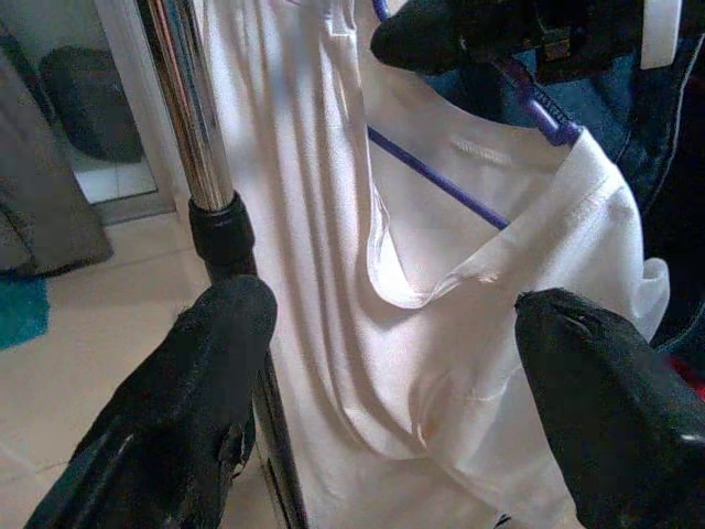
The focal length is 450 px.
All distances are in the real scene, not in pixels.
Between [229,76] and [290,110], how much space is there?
4.6 centimetres

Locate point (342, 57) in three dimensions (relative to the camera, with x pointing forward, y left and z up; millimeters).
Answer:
(273, 10, 126)

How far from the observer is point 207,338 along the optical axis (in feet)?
0.236

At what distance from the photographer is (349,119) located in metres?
0.285

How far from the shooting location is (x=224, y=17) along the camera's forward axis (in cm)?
28.1

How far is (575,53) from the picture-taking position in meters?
0.188

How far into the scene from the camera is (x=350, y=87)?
0.279 meters

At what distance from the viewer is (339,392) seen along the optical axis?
1.305ft

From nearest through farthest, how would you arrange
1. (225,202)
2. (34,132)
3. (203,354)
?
(203,354)
(225,202)
(34,132)

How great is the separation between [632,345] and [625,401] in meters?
0.010

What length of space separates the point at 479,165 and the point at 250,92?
0.521 ft

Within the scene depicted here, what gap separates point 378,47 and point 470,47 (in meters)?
0.053

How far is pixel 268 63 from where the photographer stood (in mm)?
287

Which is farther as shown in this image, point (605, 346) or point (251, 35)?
point (251, 35)

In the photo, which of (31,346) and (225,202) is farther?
(31,346)

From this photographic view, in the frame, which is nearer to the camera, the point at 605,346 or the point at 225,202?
the point at 605,346

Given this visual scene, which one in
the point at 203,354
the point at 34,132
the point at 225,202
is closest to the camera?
the point at 203,354

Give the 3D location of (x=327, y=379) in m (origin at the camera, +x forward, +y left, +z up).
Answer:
(0.397, 0.027, -0.102)

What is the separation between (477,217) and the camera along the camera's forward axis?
0.999ft

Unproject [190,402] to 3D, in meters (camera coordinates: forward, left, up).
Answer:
(0.063, 0.024, -0.019)

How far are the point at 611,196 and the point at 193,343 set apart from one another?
0.222 meters

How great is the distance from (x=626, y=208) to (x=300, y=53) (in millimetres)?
208

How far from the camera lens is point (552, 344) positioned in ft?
0.284
